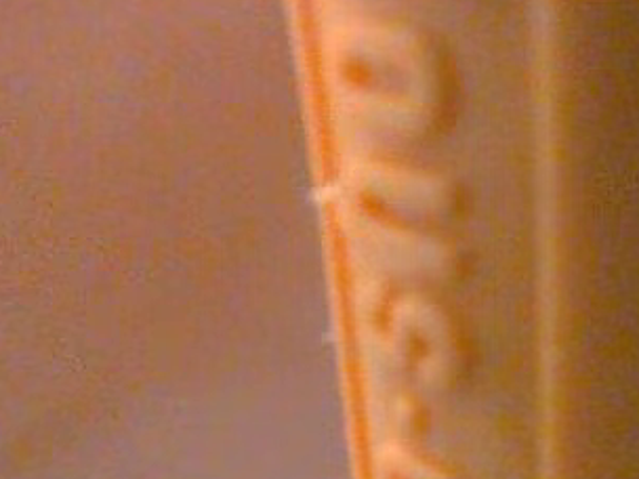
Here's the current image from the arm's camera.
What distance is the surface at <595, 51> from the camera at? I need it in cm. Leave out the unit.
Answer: 4.5
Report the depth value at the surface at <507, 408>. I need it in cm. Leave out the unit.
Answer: 5.5
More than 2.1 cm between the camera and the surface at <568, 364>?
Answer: Yes.
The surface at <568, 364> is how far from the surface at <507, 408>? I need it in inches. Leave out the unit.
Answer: 0.2
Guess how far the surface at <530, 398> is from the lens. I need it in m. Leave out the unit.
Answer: 0.054
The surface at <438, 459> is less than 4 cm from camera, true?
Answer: No.
